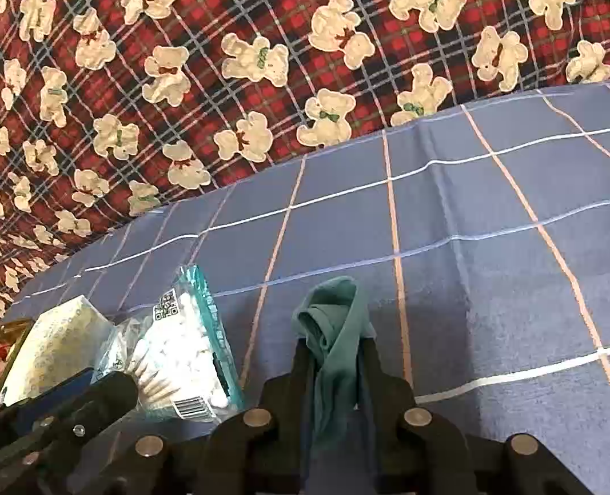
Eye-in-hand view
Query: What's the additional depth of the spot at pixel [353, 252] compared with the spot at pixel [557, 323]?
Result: 100 mm.
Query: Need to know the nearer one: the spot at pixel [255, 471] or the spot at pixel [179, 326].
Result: The spot at pixel [255, 471].
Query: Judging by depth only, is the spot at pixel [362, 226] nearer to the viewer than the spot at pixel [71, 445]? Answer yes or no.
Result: No.
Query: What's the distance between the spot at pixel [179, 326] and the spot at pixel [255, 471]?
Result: 87 mm.
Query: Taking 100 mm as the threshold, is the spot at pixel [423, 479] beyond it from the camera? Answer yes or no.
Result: No.
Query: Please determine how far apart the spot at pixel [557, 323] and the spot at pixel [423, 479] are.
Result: 109 mm.
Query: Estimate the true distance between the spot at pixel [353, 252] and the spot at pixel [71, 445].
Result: 188 mm.
